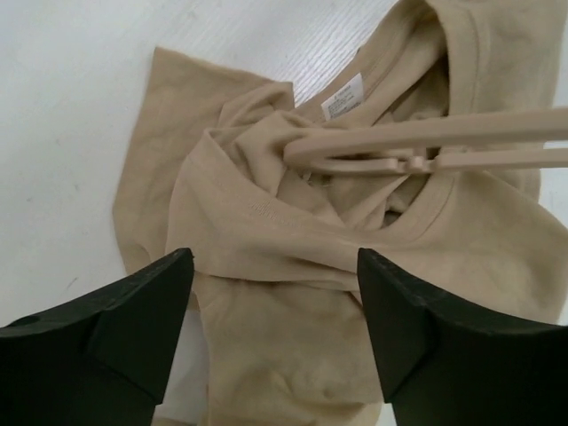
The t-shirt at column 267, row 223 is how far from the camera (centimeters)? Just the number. 18.5
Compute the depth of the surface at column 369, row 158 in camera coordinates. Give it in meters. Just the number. 0.207
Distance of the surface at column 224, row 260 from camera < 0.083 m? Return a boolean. false
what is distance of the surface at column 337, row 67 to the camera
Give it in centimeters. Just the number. 24.4
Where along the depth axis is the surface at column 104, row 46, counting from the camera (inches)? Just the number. 9.4
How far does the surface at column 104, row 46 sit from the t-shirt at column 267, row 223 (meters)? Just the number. 0.178
